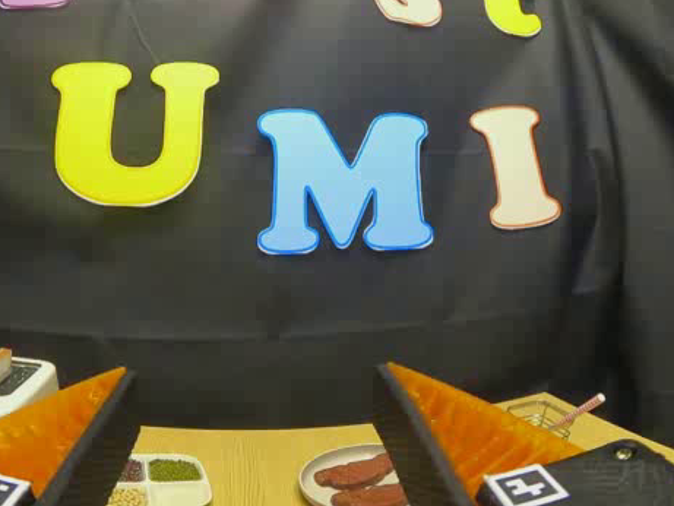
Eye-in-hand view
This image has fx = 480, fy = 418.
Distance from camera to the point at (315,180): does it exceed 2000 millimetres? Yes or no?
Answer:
No
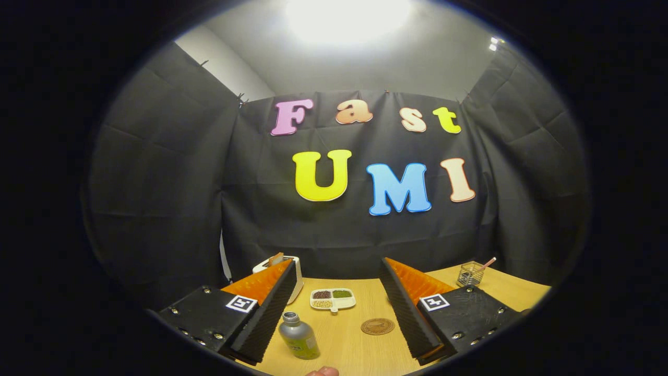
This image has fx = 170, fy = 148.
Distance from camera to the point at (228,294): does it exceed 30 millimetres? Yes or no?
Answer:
Yes
